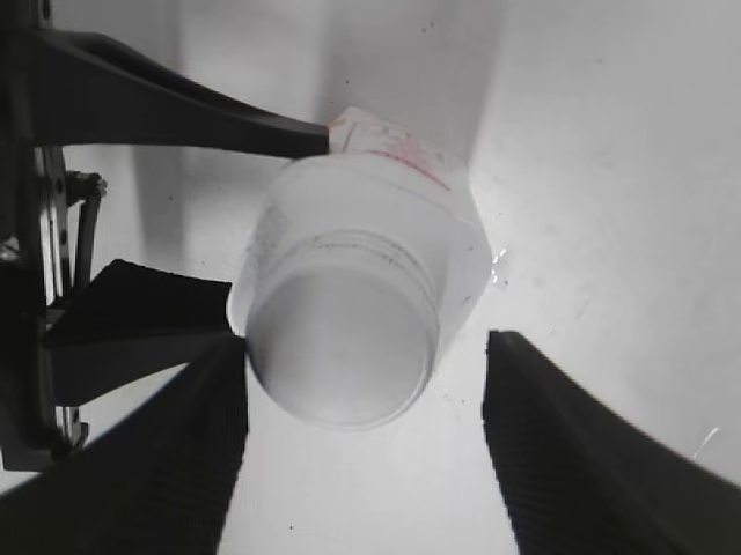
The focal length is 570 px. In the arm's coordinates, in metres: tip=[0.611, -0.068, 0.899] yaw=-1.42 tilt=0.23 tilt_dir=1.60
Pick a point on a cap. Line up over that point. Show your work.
Cap: at (340, 348)
Spot straight below the gripper: (367, 375)
Gap right in the picture ≈ -0.002 m
Gap up in the picture ≈ 0.013 m
Picture right, in the arm's axes = (cos(yaw), sin(yaw)) = (cos(-1.42), sin(-1.42)) = (0.150, -0.989)
Picture up, in the arm's axes = (-sin(yaw), cos(yaw)) = (0.989, 0.150)
Move = gap right × picture right + gap up × picture up = -0.002 × (0.150, -0.989) + 0.013 × (0.989, 0.150) = (0.013, 0.004) m
Target = tip + move = (0.611, -0.068) + (0.013, 0.004) = (0.624, -0.064) m
Length of the move = √(0.013² + 0.004²) = 0.014 m
Lined up already (within 0.02 m)? 0.014 < 0.02, so yes
